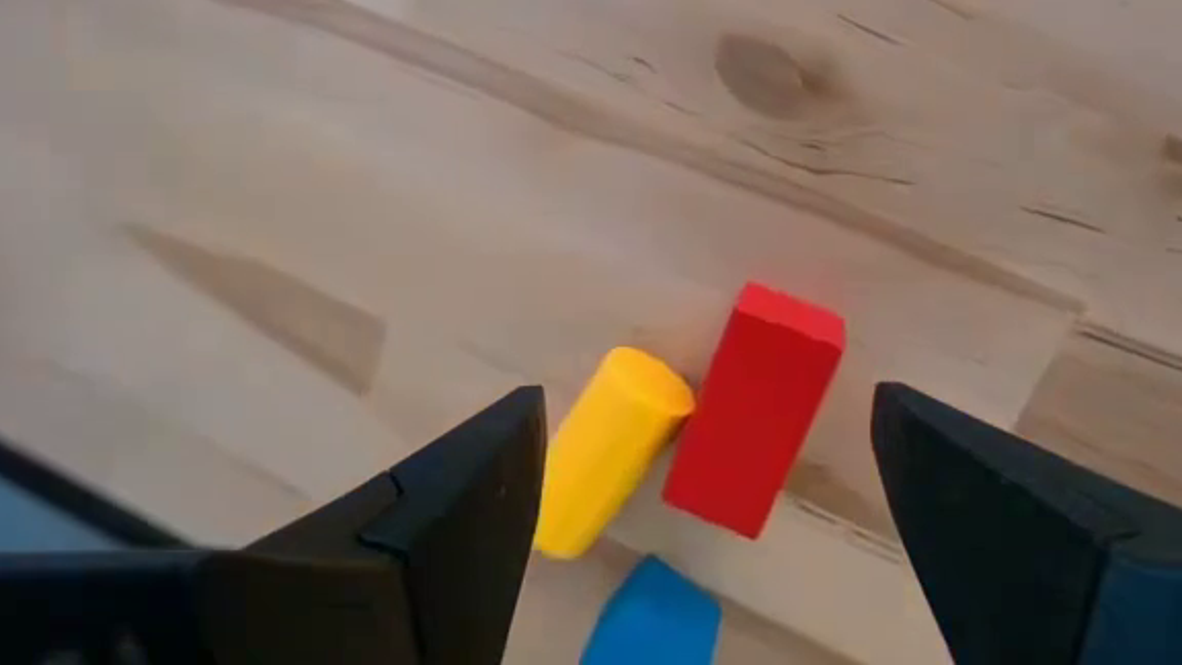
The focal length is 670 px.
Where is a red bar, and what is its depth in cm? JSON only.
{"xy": [754, 409], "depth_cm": 17.3}
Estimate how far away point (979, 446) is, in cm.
8.1
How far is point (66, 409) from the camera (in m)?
0.277
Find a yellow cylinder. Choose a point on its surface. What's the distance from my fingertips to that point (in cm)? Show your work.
Where the fingertips would meet: pixel (716, 412), depth: about 10.9 cm
Yellow cylinder: pixel (606, 448), depth: about 18.6 cm
Ahead = object depth - fingertip depth = 18.6 - 10.9 = 7.7 cm
Right of the fingertips: about -2.3 cm
Down from the fingertips: about 2.3 cm
Distance = sqrt(ahead^2 + right^2 + down^2) = sqrt(7.7^2 + (-2.3)^2 + 2.3^2) = 8.4 cm
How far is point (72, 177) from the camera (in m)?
0.247
